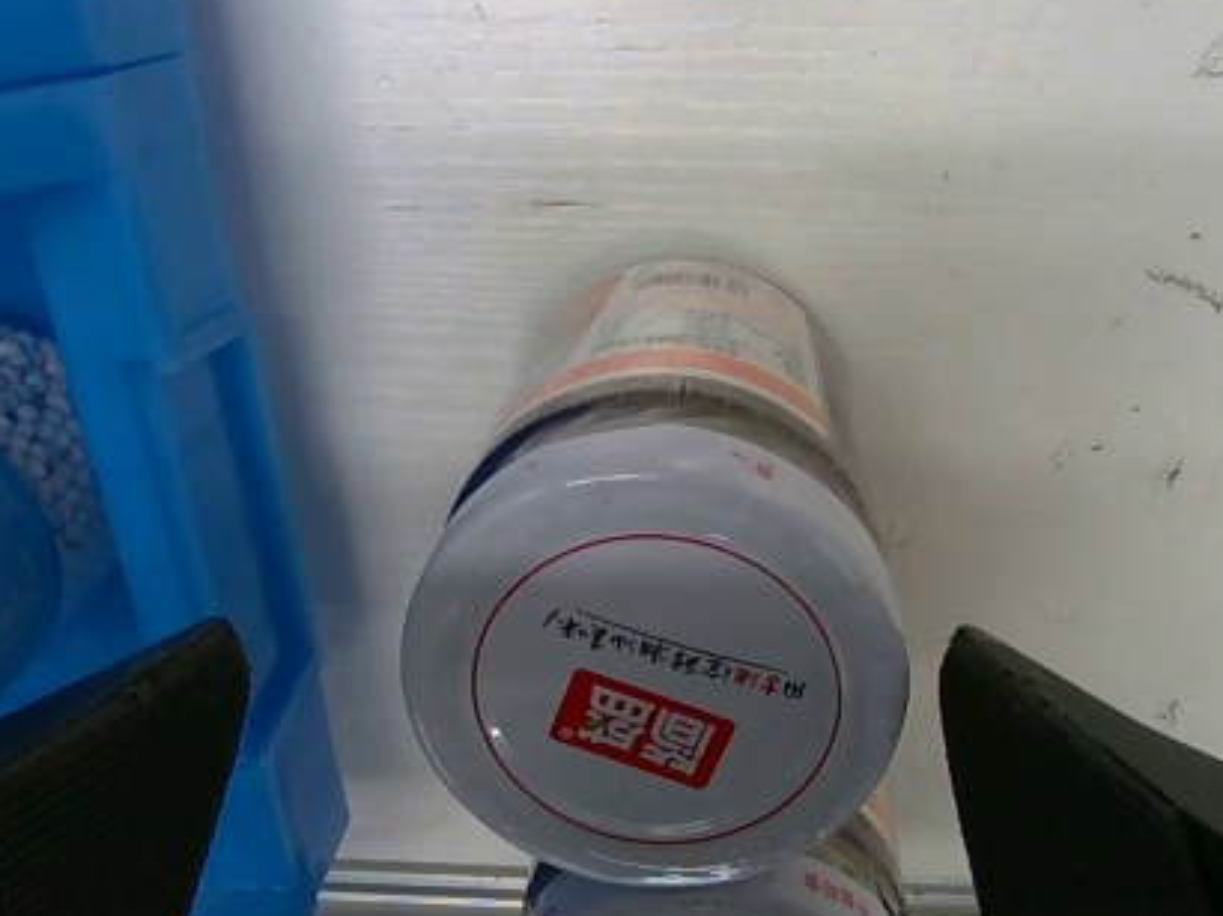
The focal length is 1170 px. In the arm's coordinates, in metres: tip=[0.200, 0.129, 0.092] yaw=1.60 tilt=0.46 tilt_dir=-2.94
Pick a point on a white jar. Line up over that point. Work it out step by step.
White jar: pixel (654, 666)
Spot straight below the gripper: (590, 652)
Error right in the image ~ 0.009 m
Error up in the image ~ 0.006 m
Image right, in the arm's axes = (cos(yaw), sin(yaw)) = (cos(1.60), sin(1.60)) = (-0.029, 1.000)
Image up, in the arm's axes = (-sin(yaw), cos(yaw)) = (-1.000, -0.029)
Move = error right * image right + error up * image up = 0.009 * (-0.029, 1.000) + 0.006 * (-1.000, -0.029) = (-0.006, 0.009) m
Goal = tip + move = (0.200, 0.129) + (-0.006, 0.009) = (0.194, 0.138) m
Distance to move = sqrt((-0.006)**2 + 0.009**2) = 0.011 m
Lined up before moving (within 0.02 m)? 0.011 < 0.02, so yes
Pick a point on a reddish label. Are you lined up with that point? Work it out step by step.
Reddish label: pixel (615, 720)
Spot straight below the gripper: (590, 652)
Error right in the image ~ 0.005 m
Error up in the image ~ -0.002 m
Image right, in the arm's axes = (cos(yaw), sin(yaw)) = (cos(1.60), sin(1.60)) = (-0.029, 1.000)
Image up, in the arm's axes = (-sin(yaw), cos(yaw)) = (-1.000, -0.029)
Move = error right * image right + error up * image up = 0.005 * (-0.029, 1.000) + (-0.002) * (-1.000, -0.029) = (0.002, 0.005) m
Goal = tip + move = (0.200, 0.129) + (0.002, 0.005) = (0.202, 0.134) m
Distance to move = sqrt(0.002**2 + 0.005**2) = 0.005 m
Lined up (within 0.02 m)? 0.005 < 0.02, so yes
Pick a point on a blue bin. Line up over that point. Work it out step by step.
Blue bin: pixel (52, 207)
Spot straight below the gripper: (590, 652)
Error right in the image ~ -0.076 m
Error up in the image ~ 0.050 m
Image right, in the arm's axes = (cos(yaw), sin(yaw)) = (cos(1.60), sin(1.60)) = (-0.029, 1.000)
Image up, in the arm's axes = (-sin(yaw), cos(yaw)) = (-1.000, -0.029)
Move = error right * image right + error up * image up = -0.076 * (-0.029, 1.000) + 0.050 * (-1.000, -0.029) = (-0.048, -0.077) m
Goal = tip + move = (0.200, 0.129) + (-0.048, -0.077) = (0.152, 0.052) m
Distance to move = sqrt((-0.048)**2 + (-0.077)**2) = 0.091 m
Lined up before moving (within 0.02 m)? 0.091 >= 0.02, so no
